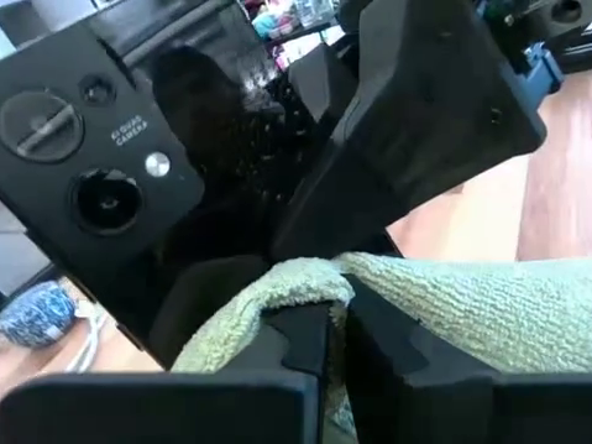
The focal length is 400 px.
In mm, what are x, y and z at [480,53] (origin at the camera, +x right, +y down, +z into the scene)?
(51, -46, 110)

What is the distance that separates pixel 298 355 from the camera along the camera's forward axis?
0.063m

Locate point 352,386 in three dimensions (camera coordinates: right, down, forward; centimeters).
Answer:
(1.2, 3.5, 8.4)

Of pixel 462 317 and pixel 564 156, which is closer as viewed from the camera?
pixel 462 317

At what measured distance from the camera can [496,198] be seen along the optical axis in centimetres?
30.6

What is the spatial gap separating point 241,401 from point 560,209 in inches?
11.88

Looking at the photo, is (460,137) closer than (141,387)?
No

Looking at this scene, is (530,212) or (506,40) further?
(530,212)

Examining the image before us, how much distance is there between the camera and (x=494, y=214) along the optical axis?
11.49 inches

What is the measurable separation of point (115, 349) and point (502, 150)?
0.332m

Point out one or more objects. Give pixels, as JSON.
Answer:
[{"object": "black phone", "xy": [164, 162]}]

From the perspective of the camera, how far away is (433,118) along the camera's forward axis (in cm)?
11.2

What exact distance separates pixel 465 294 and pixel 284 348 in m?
0.050

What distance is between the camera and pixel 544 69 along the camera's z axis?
0.119 meters

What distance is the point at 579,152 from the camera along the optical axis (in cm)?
31.3

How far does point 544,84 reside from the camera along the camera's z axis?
12.0cm

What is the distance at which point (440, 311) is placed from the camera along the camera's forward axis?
0.091 m
